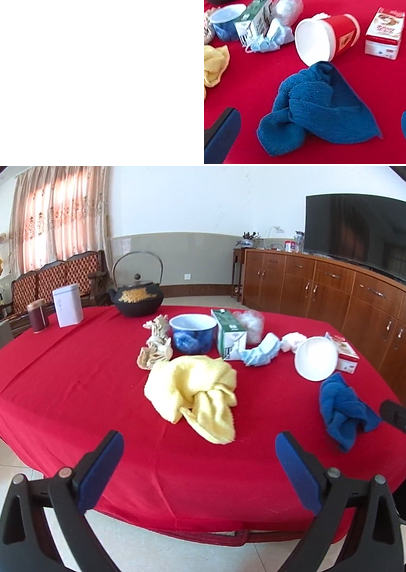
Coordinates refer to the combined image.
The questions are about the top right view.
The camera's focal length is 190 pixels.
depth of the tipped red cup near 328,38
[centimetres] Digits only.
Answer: 23.0
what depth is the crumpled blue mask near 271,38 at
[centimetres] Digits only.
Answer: 30.0
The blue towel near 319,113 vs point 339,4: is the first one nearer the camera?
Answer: yes
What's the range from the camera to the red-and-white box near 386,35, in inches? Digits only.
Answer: 10.1
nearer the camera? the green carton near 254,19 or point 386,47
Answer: point 386,47
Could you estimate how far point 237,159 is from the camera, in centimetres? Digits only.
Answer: 18.7
